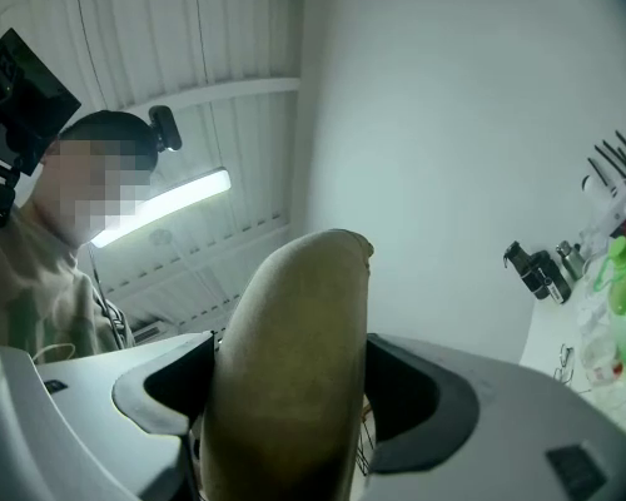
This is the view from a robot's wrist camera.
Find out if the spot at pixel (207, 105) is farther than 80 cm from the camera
Yes

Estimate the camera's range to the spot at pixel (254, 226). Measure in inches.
97.0 in

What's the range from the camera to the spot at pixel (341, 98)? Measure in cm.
106.1 cm

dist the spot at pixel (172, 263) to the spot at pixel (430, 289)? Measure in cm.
267.0 cm

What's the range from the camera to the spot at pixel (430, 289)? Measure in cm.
121.7 cm

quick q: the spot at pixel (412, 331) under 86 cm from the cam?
No

